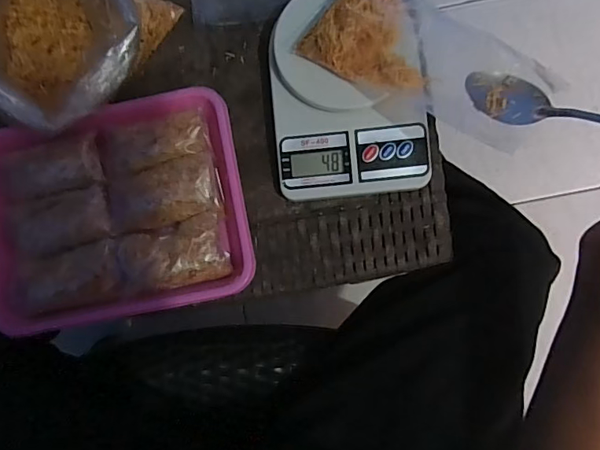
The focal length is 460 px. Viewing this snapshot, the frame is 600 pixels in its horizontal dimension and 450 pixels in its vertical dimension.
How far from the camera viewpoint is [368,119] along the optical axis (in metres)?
0.39

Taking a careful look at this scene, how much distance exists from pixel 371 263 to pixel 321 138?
116mm

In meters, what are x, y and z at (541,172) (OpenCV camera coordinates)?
(0.419, -0.088, 0.838)

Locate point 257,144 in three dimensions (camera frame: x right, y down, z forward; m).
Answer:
(-0.041, -0.073, 0.419)

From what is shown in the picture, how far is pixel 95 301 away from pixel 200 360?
0.605 ft

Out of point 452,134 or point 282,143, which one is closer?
point 282,143

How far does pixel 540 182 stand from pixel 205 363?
66.5cm

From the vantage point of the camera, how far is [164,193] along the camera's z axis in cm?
37.0

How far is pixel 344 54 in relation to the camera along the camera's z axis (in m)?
0.37

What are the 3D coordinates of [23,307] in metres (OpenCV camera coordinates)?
(-0.232, 0.070, 0.362)

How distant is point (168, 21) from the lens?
0.42 metres

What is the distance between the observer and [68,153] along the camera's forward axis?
37.7 centimetres

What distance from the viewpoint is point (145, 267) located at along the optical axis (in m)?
0.36

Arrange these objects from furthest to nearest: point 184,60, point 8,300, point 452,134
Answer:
point 452,134 > point 184,60 > point 8,300

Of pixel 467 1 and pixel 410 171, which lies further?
pixel 467 1

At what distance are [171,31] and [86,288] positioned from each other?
0.813 feet

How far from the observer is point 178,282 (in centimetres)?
36.5

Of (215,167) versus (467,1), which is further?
(467,1)

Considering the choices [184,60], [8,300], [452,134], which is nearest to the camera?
[8,300]

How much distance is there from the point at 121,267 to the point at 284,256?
13.8cm

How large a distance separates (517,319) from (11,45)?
1.654ft

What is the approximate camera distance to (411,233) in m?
0.40

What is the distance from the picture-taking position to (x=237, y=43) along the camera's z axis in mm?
427
